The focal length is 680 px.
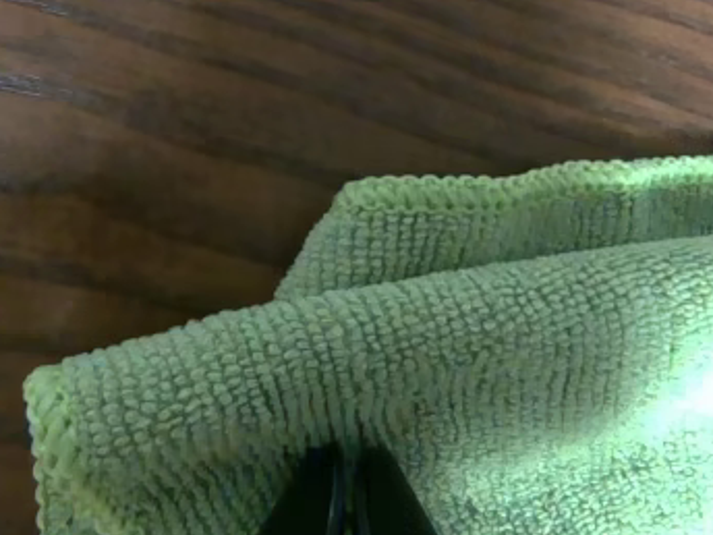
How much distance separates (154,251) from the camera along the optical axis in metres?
0.09

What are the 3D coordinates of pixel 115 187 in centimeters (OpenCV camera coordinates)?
(-3.2, -1.1, 8.7)

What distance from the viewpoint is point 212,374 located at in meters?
0.08

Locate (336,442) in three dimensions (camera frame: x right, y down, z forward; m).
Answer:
(-0.003, 0.023, 0.088)

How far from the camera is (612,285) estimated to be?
9.8cm

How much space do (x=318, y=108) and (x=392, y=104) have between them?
0.01 m

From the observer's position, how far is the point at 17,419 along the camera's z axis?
88 millimetres

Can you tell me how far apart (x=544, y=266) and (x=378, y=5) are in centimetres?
4.4

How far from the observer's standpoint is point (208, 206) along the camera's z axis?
0.09 m

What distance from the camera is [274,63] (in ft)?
0.30

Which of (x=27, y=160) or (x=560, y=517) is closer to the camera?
(x=27, y=160)

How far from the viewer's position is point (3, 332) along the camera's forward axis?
8.6 cm

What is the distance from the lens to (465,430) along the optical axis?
3.76 inches

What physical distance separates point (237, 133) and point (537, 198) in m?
0.04

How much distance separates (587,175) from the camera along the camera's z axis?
104 millimetres

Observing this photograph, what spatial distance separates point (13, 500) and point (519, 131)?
0.09 m

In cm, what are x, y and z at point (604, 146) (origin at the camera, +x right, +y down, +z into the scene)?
(4.1, -2.0, 11.2)

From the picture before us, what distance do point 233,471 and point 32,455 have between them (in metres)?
0.03

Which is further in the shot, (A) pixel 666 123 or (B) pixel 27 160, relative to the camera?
(A) pixel 666 123

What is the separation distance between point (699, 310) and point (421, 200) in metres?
0.05

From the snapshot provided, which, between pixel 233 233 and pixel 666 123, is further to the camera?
pixel 666 123
